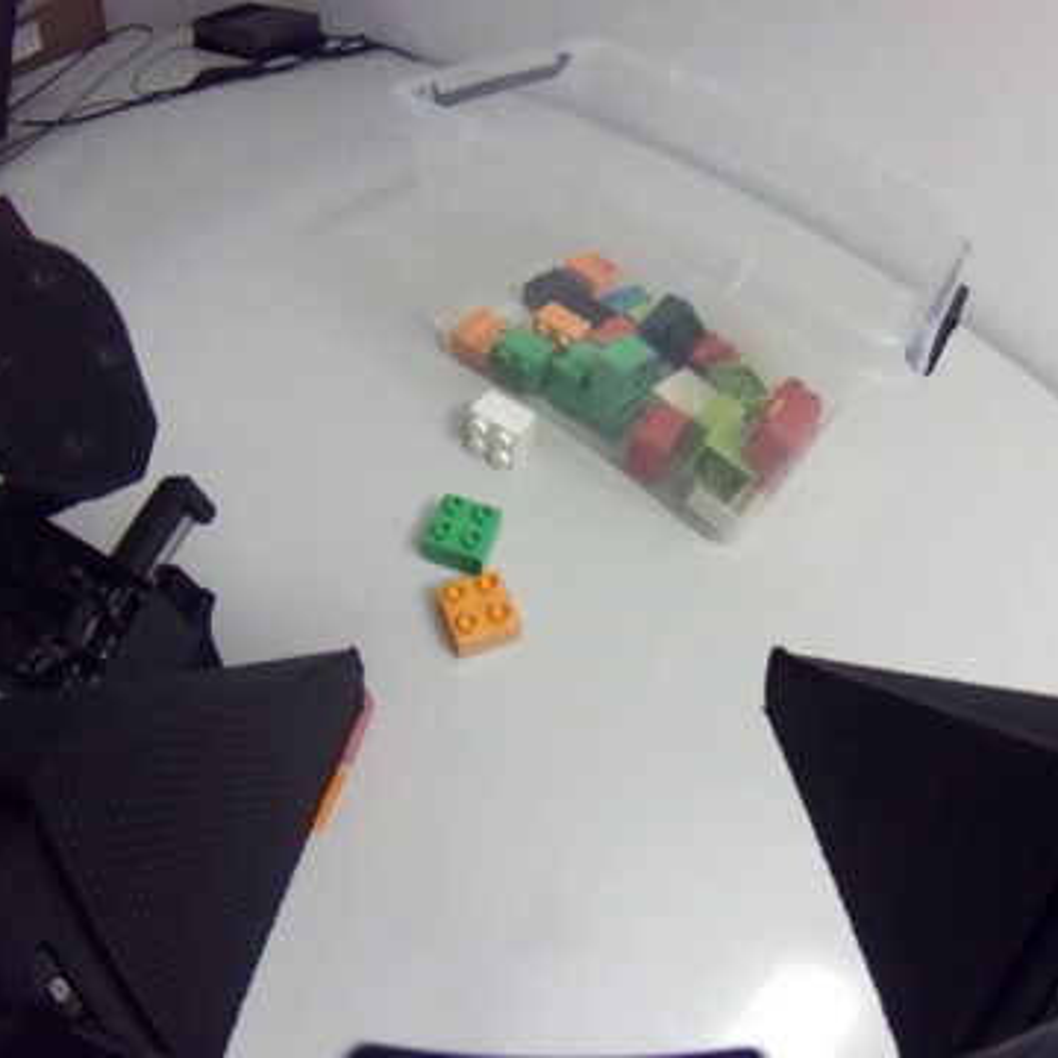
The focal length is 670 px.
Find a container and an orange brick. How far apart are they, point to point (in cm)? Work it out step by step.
Container: pixel (739, 180), depth ≈ 37.6 cm
Orange brick: pixel (477, 606), depth ≈ 30.6 cm
Offset in the image plane ≈ 28.9 cm
Depth offset = 37.6 - 30.6 = 7.0 cm
Distance = √(offset in the image plane² + depth offset²) = √(28.9² + 7.0²) = 29.7 cm
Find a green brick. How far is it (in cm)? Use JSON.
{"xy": [465, 524], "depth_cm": 33.0}
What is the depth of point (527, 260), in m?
0.319
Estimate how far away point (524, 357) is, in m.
0.377
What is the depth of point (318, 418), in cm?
38.1
